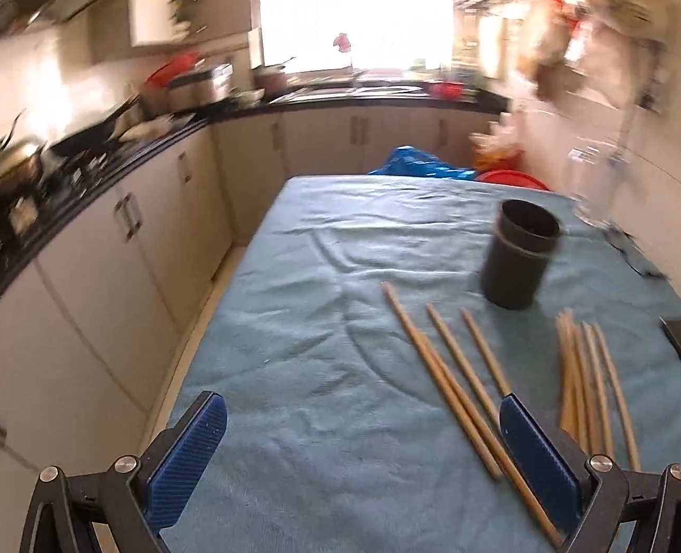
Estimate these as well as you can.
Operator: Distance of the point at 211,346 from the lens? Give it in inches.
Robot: 11.7 in
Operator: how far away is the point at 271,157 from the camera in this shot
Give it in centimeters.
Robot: 150.2 cm
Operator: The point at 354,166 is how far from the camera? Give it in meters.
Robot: 1.508 m
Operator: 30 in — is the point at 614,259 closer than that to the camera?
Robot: Yes
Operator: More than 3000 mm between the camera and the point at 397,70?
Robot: No
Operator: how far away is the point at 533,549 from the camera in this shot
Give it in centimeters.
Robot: 12.9 cm
